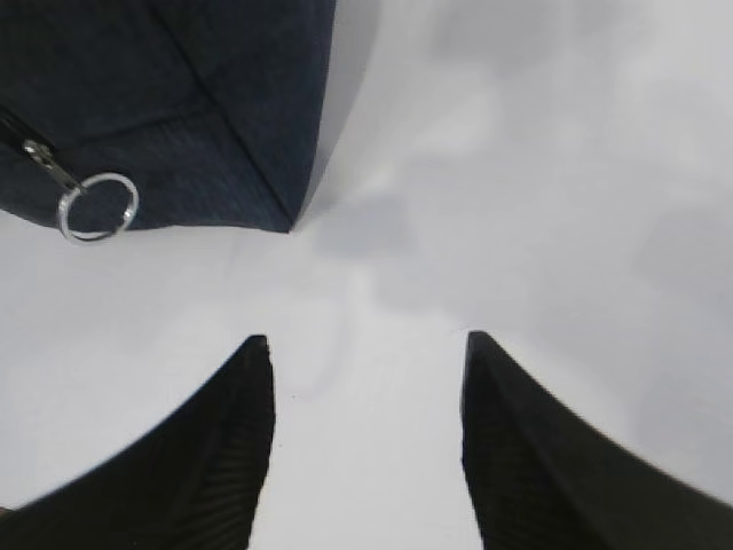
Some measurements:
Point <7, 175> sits 0.20 m from the camera.
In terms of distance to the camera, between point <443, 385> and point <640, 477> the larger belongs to point <443, 385>.
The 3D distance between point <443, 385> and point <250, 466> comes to 0.14 m.
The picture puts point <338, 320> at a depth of 0.24 m.
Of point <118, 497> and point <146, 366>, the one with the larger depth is point <146, 366>.
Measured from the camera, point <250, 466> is 0.10 m away.
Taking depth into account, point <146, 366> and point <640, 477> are 0.23 m apart.
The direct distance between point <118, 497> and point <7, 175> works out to 0.18 m.
